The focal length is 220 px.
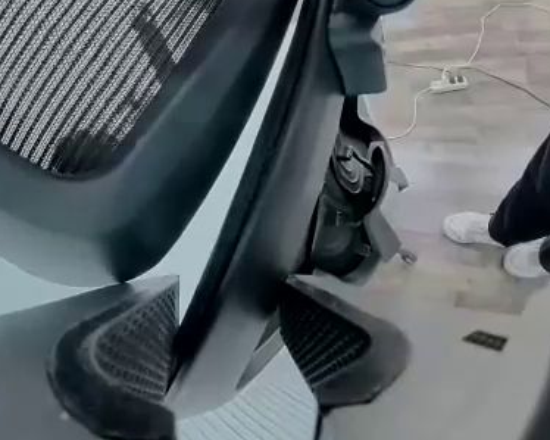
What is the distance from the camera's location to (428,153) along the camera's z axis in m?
0.896

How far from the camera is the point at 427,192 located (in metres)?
0.883

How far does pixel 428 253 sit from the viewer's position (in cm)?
84.5

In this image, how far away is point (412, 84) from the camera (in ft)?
3.146

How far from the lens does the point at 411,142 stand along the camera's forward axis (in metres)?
0.947

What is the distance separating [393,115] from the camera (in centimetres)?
100.9
